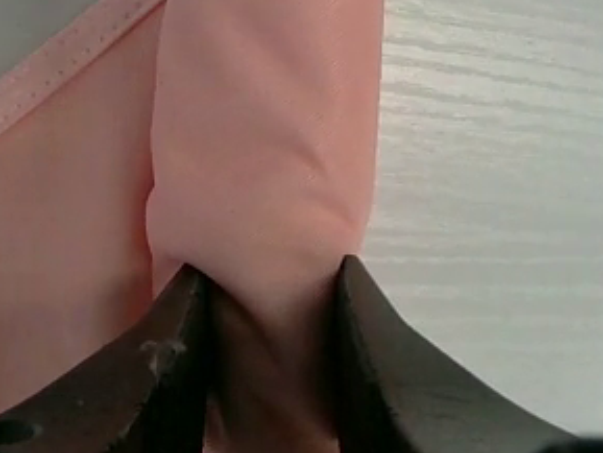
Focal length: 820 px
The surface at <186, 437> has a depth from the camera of 4.2 in.
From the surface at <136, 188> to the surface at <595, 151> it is 3.9 in.
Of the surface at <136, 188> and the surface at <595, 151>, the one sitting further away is the surface at <595, 151>.
